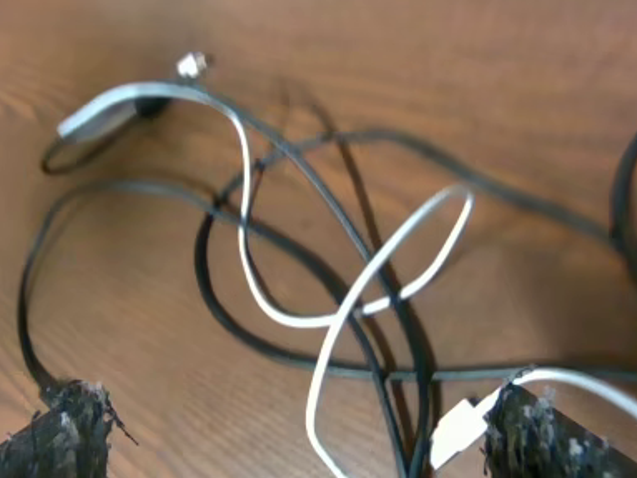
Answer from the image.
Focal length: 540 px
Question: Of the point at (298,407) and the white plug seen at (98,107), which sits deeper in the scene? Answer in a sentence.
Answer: The white plug seen at (98,107) lies farther out.

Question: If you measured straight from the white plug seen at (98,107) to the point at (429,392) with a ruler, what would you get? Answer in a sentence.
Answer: It comes to 0.319 m.

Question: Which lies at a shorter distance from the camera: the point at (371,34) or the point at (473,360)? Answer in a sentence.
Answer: The point at (473,360) sits closer.

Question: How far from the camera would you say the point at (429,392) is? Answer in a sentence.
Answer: That's 0.226 m.

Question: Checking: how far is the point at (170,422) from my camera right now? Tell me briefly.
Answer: Depth: 0.272 m.

